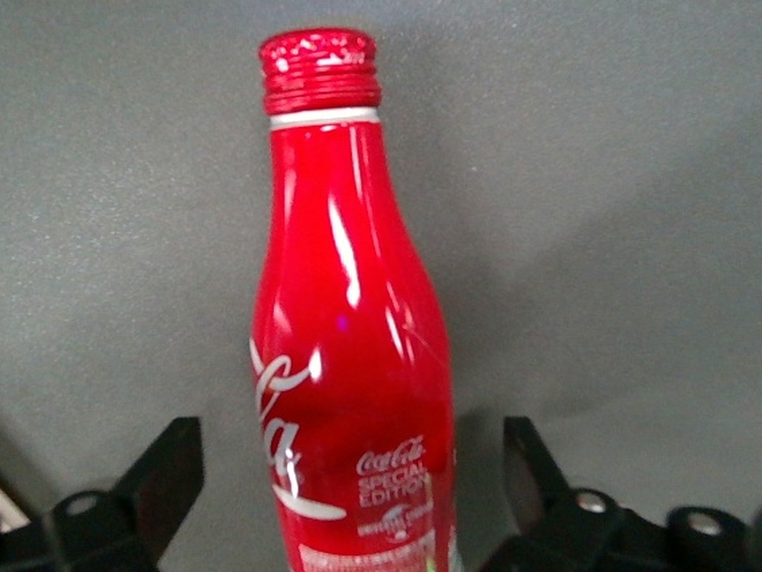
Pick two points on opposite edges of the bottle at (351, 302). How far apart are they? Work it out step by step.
Actual size ≈ 4.3 cm
Edges: (255, 309), (434, 296)
Size in pixels = sqrt((434 - 255)^2 + (309 - 296)^2) = 179 px
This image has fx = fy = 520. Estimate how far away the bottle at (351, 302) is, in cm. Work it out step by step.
Depth = focal length * actual size / size in pixels = 520 * 4.3 / 179 = 12.5 cm
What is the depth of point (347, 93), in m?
0.115
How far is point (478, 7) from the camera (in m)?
0.147
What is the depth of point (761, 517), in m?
0.174
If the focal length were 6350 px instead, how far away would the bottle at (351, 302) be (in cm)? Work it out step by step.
Depth = focal length * actual size / size in pixels = 6350 * 4.3 / 179 = 152.5 cm
